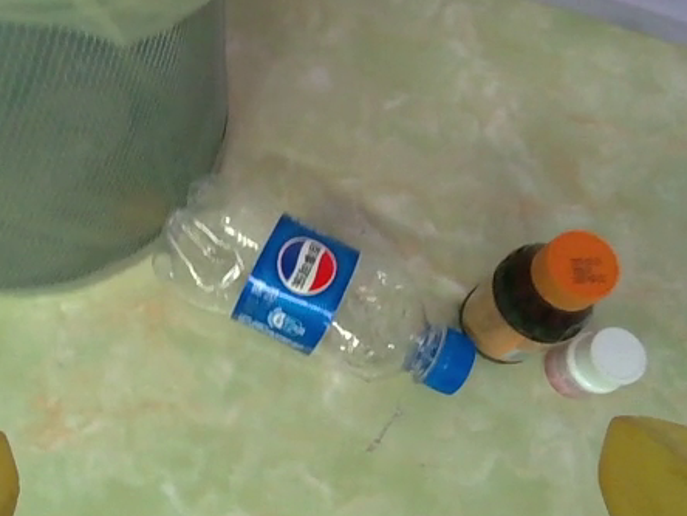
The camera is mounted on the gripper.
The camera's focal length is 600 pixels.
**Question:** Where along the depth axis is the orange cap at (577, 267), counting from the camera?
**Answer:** 9.4 inches

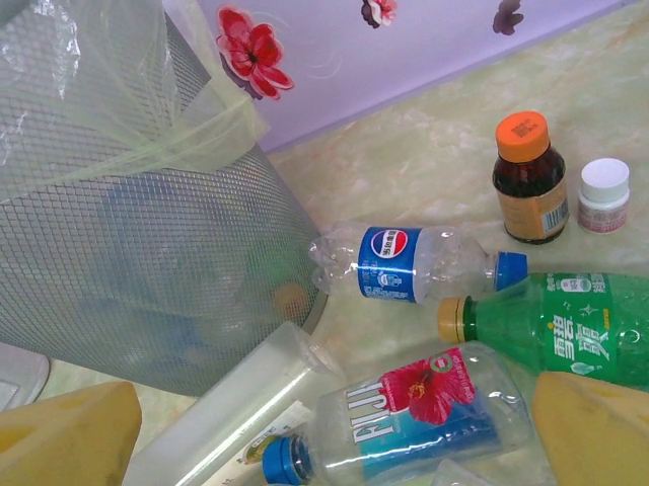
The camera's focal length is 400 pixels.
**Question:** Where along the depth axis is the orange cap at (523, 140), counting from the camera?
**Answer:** 9.1 inches

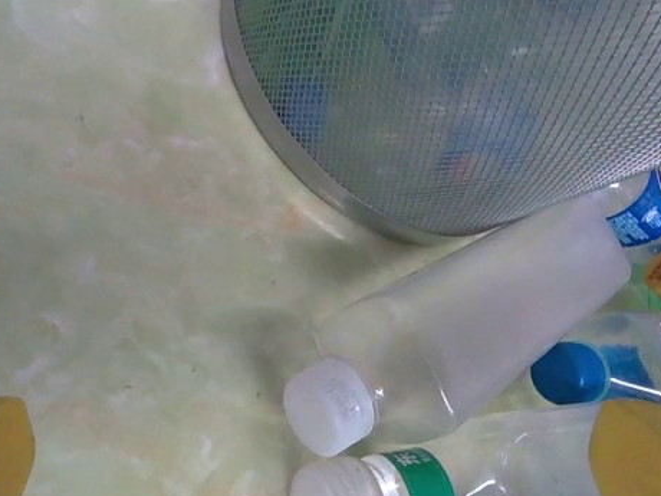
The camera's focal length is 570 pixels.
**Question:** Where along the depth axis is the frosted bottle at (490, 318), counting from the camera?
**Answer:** 9.2 inches

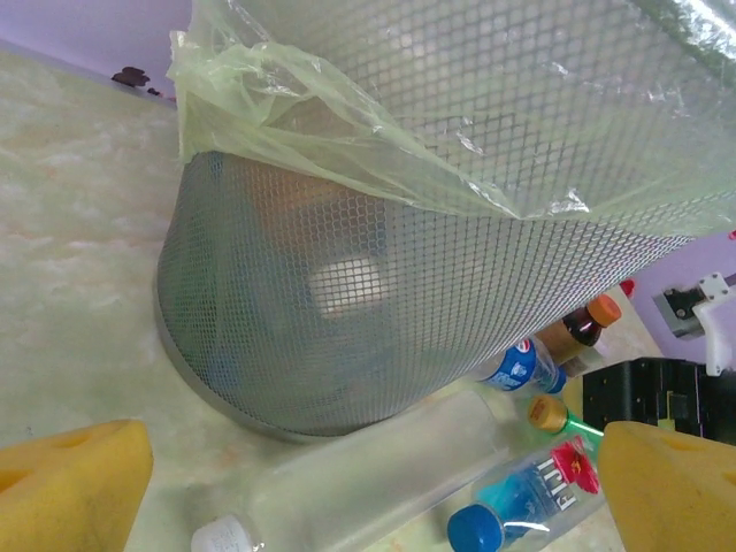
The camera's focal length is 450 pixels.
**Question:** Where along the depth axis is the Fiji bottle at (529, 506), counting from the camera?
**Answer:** 11.6 inches

